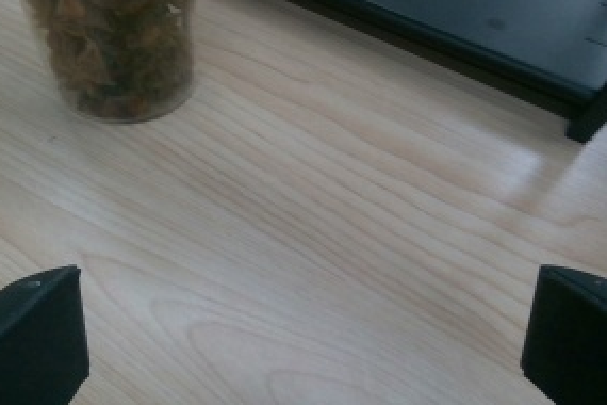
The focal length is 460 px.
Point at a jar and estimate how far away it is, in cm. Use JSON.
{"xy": [113, 39], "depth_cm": 16.4}
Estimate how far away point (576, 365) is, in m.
0.077
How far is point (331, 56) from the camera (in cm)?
23.0
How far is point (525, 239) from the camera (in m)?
0.180
